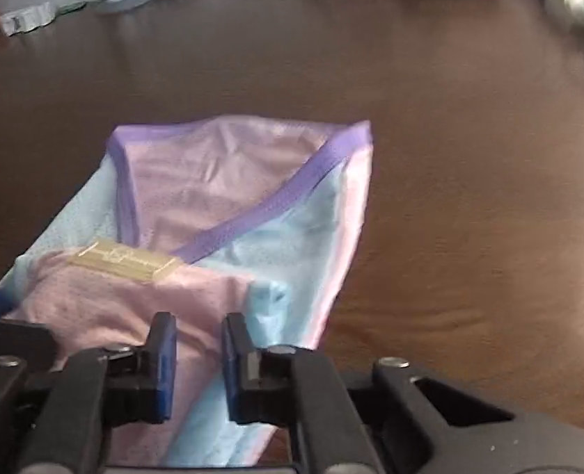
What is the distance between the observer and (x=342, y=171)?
23.5cm

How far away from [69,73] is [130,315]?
36.3 cm

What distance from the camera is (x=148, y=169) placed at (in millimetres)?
266

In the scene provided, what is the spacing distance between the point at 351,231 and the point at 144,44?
352 millimetres

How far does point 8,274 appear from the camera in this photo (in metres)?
0.21

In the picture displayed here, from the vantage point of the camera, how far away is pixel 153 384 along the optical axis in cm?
9.5

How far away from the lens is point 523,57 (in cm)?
32.9

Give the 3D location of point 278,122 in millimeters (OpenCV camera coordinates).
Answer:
(-7, -65, 292)

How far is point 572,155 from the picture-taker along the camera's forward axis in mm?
238

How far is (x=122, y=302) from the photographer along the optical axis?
0.554 ft

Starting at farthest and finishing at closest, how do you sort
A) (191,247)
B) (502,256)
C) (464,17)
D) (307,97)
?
(464,17), (307,97), (191,247), (502,256)

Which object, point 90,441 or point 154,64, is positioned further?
point 154,64

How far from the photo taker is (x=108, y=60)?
0.45 m

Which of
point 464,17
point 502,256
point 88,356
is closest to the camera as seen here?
point 88,356

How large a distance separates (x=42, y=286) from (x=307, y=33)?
0.32 meters

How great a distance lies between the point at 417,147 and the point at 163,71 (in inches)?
9.25

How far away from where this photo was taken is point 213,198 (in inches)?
9.69

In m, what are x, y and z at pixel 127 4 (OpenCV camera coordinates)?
(-0.211, -0.310, 0.614)

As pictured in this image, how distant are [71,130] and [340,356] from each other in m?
0.27

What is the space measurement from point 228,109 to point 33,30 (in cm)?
50.5

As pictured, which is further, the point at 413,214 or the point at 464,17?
the point at 464,17

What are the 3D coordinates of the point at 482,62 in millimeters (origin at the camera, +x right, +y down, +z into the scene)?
(137, -118, 331)

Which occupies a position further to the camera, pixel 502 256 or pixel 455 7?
pixel 455 7
